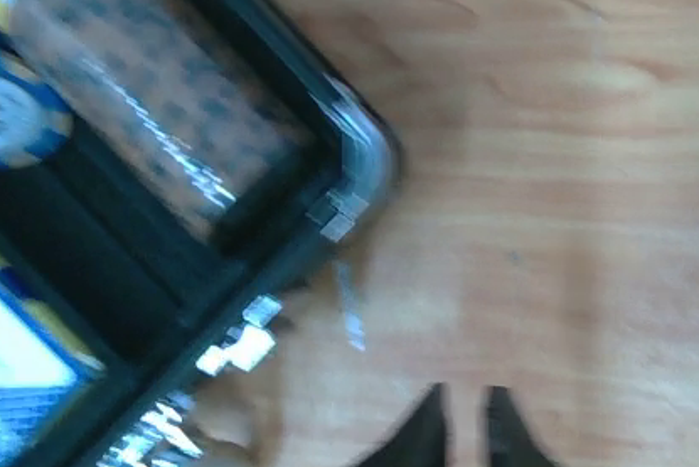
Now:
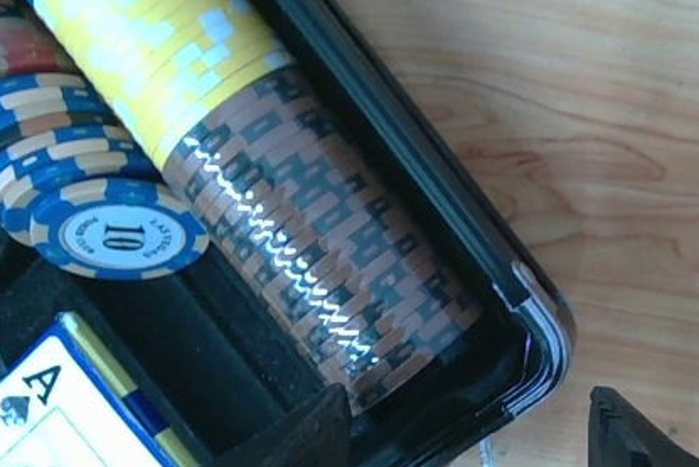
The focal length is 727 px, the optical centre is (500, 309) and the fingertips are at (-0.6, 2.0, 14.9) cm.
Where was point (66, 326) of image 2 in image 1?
out of view
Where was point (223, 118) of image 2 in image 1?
out of view
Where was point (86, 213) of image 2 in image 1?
out of view
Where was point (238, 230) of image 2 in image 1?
[73, 65]
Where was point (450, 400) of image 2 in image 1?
[286, 206]
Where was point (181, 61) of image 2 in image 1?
out of view
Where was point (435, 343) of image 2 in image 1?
[268, 154]
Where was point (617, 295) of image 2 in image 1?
[450, 135]
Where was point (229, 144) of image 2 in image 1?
out of view
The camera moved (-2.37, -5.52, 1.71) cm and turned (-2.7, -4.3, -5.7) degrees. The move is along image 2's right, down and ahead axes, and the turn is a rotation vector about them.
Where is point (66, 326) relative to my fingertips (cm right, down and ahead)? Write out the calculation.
In image 1: out of view, so can't triangulate
Depth ≈ 18.4 cm
Right of the camera = (x − centre x) × depth / focal length = (66 − 500) × 18.4 / 727 = -11.0 cm
Down from the camera = (y − centre y) × depth / focal length = (326 − 309) × 18.4 / 727 = 0.4 cm
Offset = (right, down, depth) − fingertips = (-11.0, 0.4, 18.4) − (-0.6, 2.0, 14.9) = (-10.4, -1.6, 3.5) cm
If I closed now, would that point be between the fingertips? no
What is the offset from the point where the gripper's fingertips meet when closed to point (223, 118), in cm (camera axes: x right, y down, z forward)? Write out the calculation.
In image 1: out of view, so can't triangulate
Depth ≈ 14.6 cm
Right of the camera = (x − centre x) × depth / focal length = (223 − 500) × 14.6 / 727 = -5.6 cm
Down from the camera = (y − centre y) × depth / focal length = (118 − 309) × 14.6 / 727 = -3.8 cm
Offset = (right, down, depth) − fingertips = (-5.6, -3.8, 14.6) − (-0.6, 2.0, 14.9) = (-5.0, -5.8, -0.3) cm
If I closed now, would that point be between the fingertips? no
